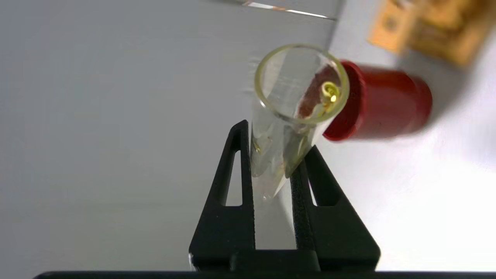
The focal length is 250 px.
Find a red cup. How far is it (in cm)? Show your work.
Location: (384, 112)
Edges: (374, 138), (387, 69)
Span in pixels = sqrt((387 - 374)^2 + (138 - 69)^2) = 70 px
Actual span: about 6.8 cm
Distance from the camera = focal length * actual span / span in pixels = 250 * 6.8 / 70 = 24.3 cm
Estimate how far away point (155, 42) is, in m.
0.356
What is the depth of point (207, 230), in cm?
7.5
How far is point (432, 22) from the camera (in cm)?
22.7
